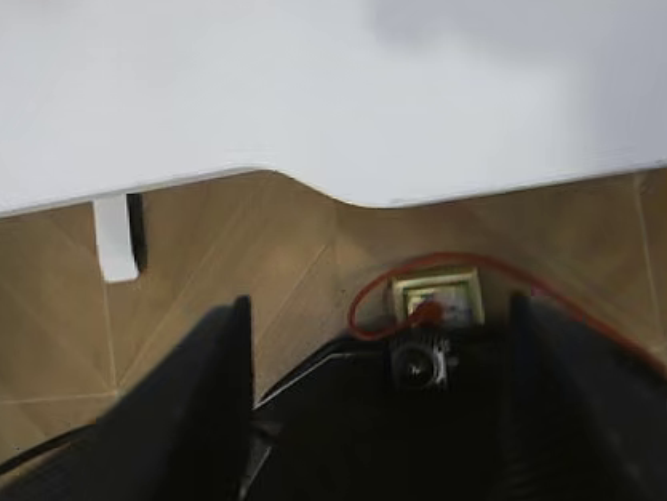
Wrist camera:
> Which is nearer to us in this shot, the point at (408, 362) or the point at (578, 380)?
point at (578, 380)
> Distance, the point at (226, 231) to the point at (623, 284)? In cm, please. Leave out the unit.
63.0
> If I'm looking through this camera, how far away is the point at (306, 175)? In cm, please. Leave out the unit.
31.3
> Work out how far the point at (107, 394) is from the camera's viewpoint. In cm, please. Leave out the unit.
141.1
